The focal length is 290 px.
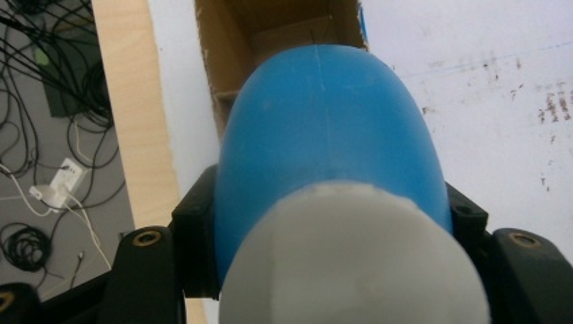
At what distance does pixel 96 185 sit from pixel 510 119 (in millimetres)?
1293

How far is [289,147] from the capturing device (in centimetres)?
8.1

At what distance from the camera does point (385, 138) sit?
0.082 metres

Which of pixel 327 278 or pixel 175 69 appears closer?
pixel 327 278

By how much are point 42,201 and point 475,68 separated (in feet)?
4.872

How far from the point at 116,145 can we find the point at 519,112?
1.201 meters

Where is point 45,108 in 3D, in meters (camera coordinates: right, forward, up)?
(-0.950, 1.144, 0.212)

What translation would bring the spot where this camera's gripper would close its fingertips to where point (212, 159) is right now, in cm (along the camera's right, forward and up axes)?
(-10.1, 24.8, 1.1)

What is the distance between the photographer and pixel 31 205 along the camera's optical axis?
1.193 metres

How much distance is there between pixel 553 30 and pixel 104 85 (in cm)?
118.3

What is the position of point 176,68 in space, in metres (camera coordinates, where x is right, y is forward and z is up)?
(-0.137, 0.364, 0.118)

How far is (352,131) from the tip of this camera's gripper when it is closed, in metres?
0.037

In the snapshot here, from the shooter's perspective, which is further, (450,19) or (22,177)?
(22,177)

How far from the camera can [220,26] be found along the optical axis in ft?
0.744

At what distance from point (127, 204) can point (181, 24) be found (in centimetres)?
96.9

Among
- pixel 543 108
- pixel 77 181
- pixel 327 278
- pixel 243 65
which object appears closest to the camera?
pixel 327 278

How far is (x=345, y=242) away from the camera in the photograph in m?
0.061

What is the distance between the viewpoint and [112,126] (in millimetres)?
1110

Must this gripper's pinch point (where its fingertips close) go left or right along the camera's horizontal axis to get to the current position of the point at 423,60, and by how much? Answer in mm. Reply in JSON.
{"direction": "right", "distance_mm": 139}

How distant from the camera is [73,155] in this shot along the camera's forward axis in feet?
3.736

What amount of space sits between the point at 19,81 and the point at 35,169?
352 millimetres

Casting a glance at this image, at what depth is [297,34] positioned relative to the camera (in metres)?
0.330

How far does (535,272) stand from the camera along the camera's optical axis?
6.5cm

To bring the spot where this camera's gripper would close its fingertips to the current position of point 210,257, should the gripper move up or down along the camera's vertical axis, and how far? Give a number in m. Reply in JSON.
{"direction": "down", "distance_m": 0.020}

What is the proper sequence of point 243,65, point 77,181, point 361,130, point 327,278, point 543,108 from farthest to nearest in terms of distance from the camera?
point 77,181 → point 543,108 → point 243,65 → point 361,130 → point 327,278

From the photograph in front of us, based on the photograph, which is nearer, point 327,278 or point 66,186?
point 327,278

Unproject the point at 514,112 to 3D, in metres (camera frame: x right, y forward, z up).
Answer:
(0.240, 0.307, 0.053)
